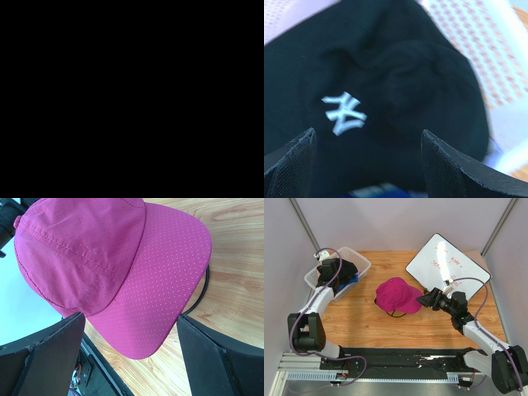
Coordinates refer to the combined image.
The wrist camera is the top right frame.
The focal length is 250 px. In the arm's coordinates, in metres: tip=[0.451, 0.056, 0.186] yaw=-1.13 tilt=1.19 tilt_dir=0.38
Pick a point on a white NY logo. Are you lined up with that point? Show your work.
White NY logo: at (343, 113)
Spot straight below the gripper: (360, 147)
Error right in the picture ≈ -0.014 m
Error up in the picture ≈ 0.027 m
Picture right, in the arm's axes = (cos(yaw), sin(yaw)) = (cos(-1.13), sin(-1.13)) = (0.427, -0.904)
Picture up, in the arm's axes = (-sin(yaw), cos(yaw)) = (0.904, 0.427)
Move = error right × picture right + error up × picture up = -0.014 × (0.427, -0.904) + 0.027 × (0.904, 0.427) = (0.018, 0.024) m
New position = tip + move = (0.451, 0.056) + (0.018, 0.024) = (0.469, 0.080) m
Length of the move = √(0.018² + 0.024²) = 0.030 m
Lined up (within 0.02 m)? 0.030 ≥ 0.02, so no
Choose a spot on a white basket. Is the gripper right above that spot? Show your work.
White basket: at (525, 97)
Spot straight below the gripper: (360, 147)
Error right in the picture ≈ 0.189 m
Error up in the picture ≈ 0.068 m
Picture right, in the arm's axes = (cos(yaw), sin(yaw)) = (cos(-1.13), sin(-1.13)) = (0.427, -0.904)
Picture up, in the arm's axes = (-sin(yaw), cos(yaw)) = (0.904, 0.427)
Move = error right × picture right + error up × picture up = 0.189 × (0.427, -0.904) + 0.068 × (0.904, 0.427) = (0.142, -0.142) m
New position = tip + move = (0.451, 0.056) + (0.142, -0.142) = (0.593, -0.086) m
Length of the move = √(0.142² + (-0.142)²) = 0.201 m
Lined up (within 0.02 m)? 0.201 ≥ 0.02, so no
